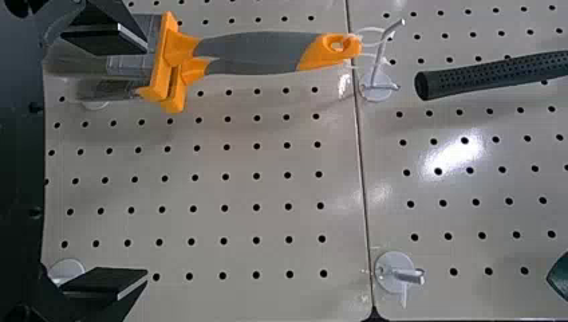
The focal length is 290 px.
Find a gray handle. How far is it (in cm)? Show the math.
Location: (531, 69)
Endpoints: (490, 63), (494, 87)
Size in the image = sqrt((494 - 490)^2 + (87 - 63)^2) = 24 px
True size: about 1.9 cm
Distance = focal length * true size / size in the image = 290 * 1.9 / 24 = 23.0 cm
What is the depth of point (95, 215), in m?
0.267
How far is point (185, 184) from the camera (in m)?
0.272
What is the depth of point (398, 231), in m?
0.257
